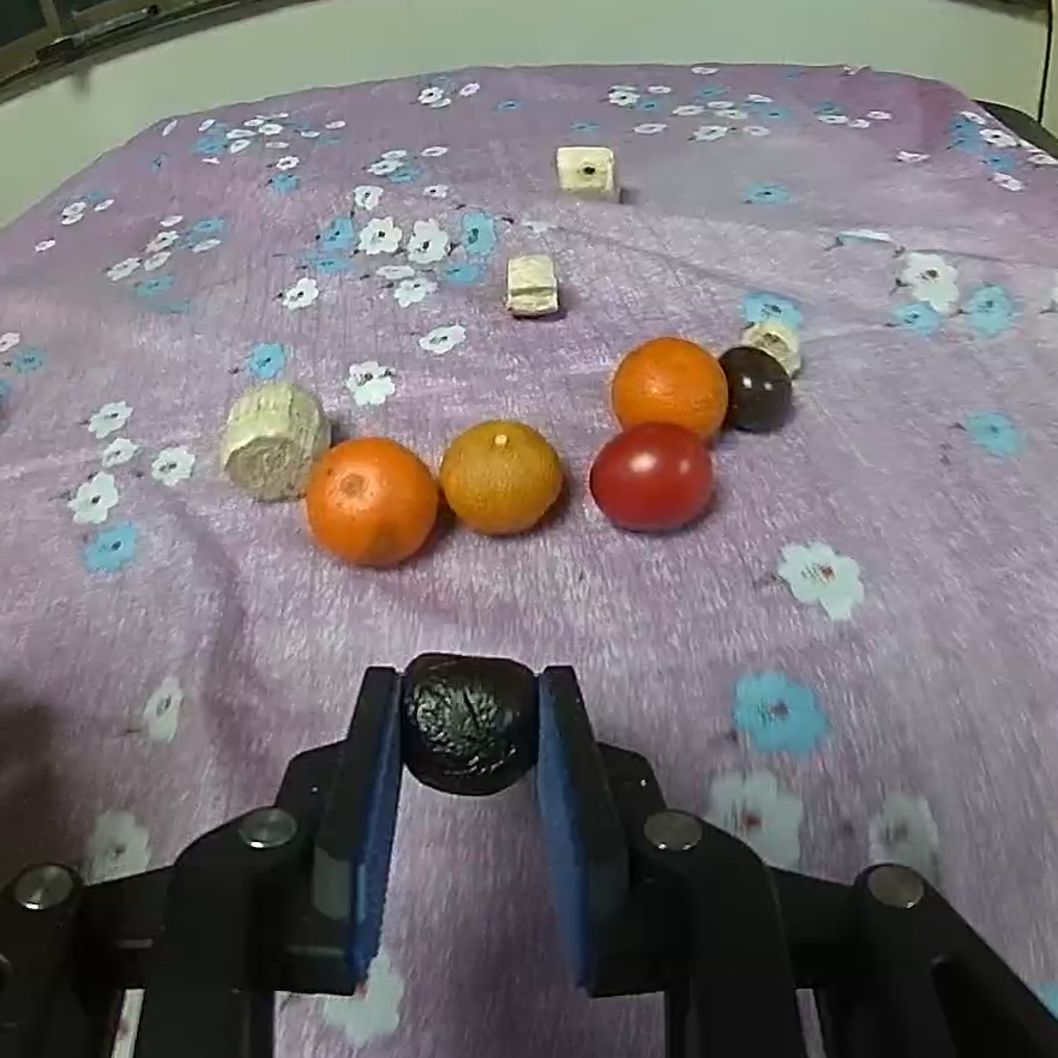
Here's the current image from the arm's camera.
To stack the black wrinkled fruit at (468, 713) on top of the red tomato-like fruit at (648, 475), which way across the picture must the black wrinkled fruit at (468, 713) be moved, right or left?

Right.

If a point cloud filter discards everything nearer than a cutoff distance, which of the black wrinkled fruit at (468, 713) or the red tomato-like fruit at (648, 475) could survive while the other is cut?

The red tomato-like fruit.

A point further along the ray from the red tomato-like fruit at (648, 475) past the black wrinkled fruit at (468, 713) lies on which side of the black wrinkled fruit at (468, 713), right or left?

Left.

Suppose the image is mirrored top-to-bottom; is the black wrinkled fruit at (468, 713) then positioned higher in it than the red tomato-like fruit at (648, 475)?

Yes.

Say the purple flowered cloth at (1055, 615) is blown rightward. Does it drift toward the edge or the middle of the image?

The edge.

Does dragging the purple flowered cloth at (1055, 615) leftward take it away from the middle of the image?

No.

